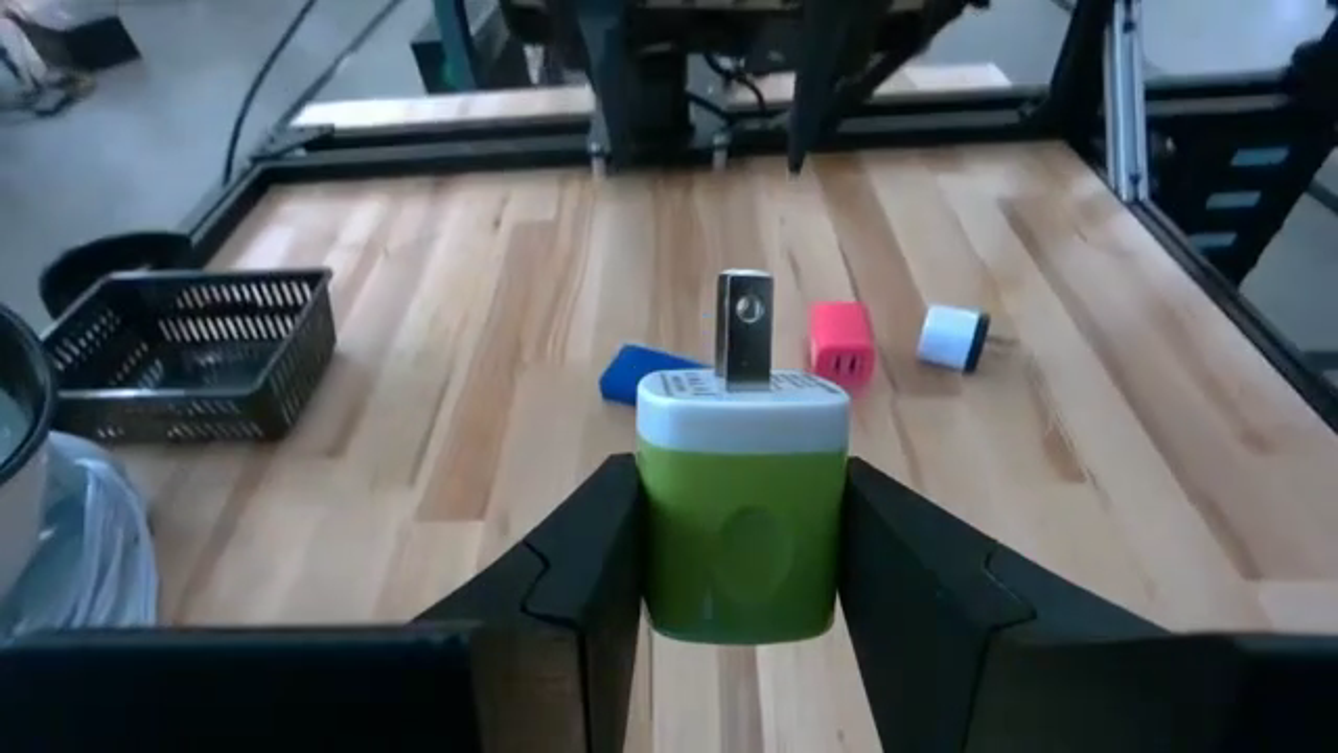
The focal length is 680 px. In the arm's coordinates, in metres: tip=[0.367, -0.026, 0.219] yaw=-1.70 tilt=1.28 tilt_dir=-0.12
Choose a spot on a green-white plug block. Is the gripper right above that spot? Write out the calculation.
Green-white plug block: at (743, 513)
Where the gripper would land: (735, 500)
Gap right in the picture ≈ -0.001 m
Gap up in the picture ≈ -0.017 m
Picture right, in the arm's axes = (cos(yaw), sin(yaw)) = (cos(-1.70), sin(-1.70)) = (-0.129, -0.992)
Picture up, in the arm's axes = (-sin(yaw), cos(yaw)) = (0.992, -0.129)
Move = gap right × picture right + gap up × picture up = -0.001 × (-0.129, -0.992) + (-0.017) × (0.992, -0.129) = (-0.017, 0.003) m
Goal = tip + move = (0.367, -0.026) + (-0.017, 0.003) = (0.350, -0.023) m
Distance to move = √((-0.017)² + 0.003²) = 0.017 m
Lined up (within 0.02 m)? 0.017 < 0.02, so yes
